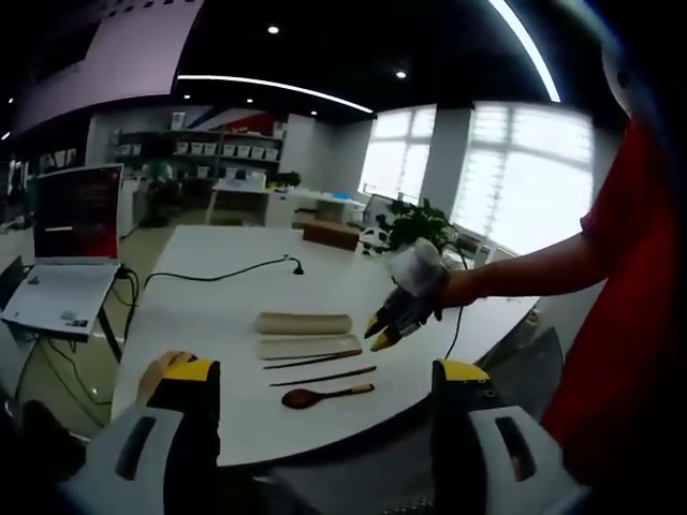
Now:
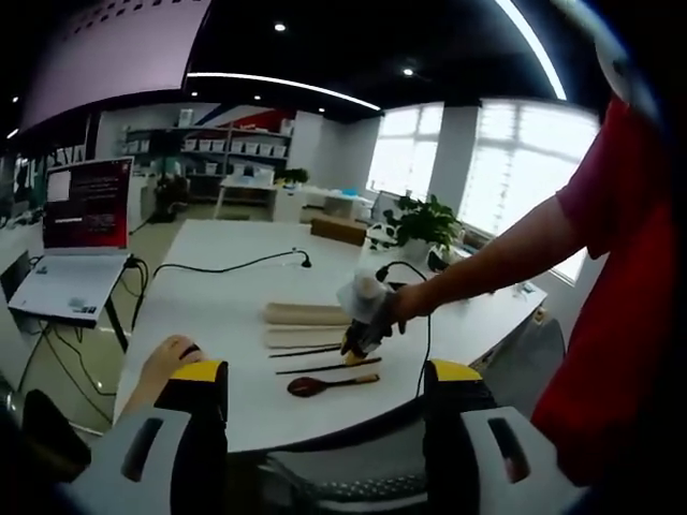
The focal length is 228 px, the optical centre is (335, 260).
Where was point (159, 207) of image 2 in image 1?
[151, 211]
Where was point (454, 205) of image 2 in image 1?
[446, 208]
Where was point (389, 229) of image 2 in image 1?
[381, 233]
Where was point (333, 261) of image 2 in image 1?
[325, 267]
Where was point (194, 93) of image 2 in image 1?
[187, 96]
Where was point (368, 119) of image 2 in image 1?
[360, 122]
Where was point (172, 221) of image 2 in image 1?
[164, 226]
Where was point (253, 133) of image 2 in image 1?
[245, 136]
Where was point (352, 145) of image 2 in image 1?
[344, 148]
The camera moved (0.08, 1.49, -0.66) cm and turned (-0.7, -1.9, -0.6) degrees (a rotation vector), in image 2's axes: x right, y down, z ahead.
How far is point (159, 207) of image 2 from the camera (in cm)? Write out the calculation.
In image 1: (151, 211)
Lens distortion: too large to triangulate
Depth ≈ 329.2 cm
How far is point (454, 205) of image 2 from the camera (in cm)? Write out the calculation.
In image 1: (446, 208)
Lens distortion: too large to triangulate
Depth ≈ 271.4 cm
